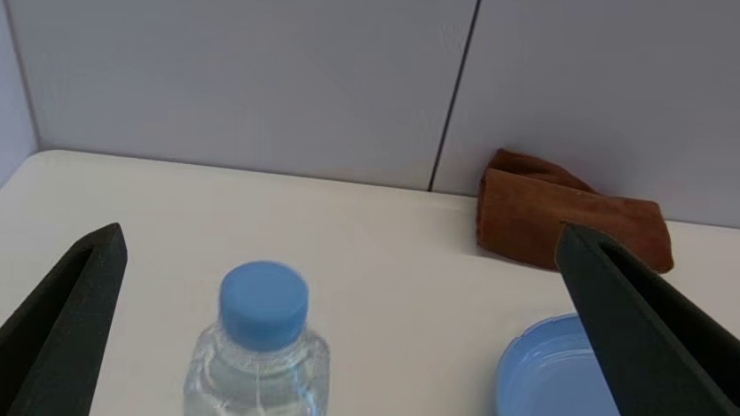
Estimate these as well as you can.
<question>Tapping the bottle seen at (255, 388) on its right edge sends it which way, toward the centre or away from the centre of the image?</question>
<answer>away from the centre</answer>
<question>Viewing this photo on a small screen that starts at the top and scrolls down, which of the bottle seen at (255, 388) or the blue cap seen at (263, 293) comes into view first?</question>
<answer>the blue cap</answer>
